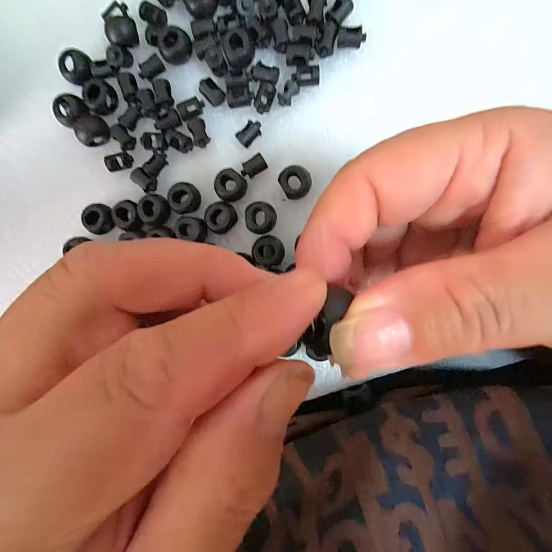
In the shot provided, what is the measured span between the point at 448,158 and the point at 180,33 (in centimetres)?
16.9

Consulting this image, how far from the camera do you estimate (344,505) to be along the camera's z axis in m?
0.124

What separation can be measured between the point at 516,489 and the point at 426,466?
0.035 metres

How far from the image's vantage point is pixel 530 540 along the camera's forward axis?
0.378 feet

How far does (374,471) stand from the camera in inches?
5.27

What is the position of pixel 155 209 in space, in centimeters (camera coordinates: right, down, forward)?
(-6.7, -3.7, 17.6)

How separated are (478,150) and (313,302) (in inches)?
2.13

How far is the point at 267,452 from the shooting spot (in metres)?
0.067

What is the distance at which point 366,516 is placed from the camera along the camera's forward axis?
0.122 meters

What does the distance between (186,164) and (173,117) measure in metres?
0.025

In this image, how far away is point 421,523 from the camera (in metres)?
0.125

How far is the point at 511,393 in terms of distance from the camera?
0.161 m

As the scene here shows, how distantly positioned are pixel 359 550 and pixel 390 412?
0.190ft

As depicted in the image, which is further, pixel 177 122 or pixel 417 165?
pixel 177 122

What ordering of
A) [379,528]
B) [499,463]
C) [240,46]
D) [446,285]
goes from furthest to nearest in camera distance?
[240,46]
[499,463]
[379,528]
[446,285]

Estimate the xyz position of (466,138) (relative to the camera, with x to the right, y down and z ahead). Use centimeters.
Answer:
(4.6, -3.3, 7.6)

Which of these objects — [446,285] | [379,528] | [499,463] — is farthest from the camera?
[499,463]

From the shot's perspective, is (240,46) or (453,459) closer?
(453,459)

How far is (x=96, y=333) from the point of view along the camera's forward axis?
6.5cm

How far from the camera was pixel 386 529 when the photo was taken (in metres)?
0.121

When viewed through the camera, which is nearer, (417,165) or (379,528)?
(417,165)

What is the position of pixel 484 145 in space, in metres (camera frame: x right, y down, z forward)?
(0.050, -0.031, 0.076)
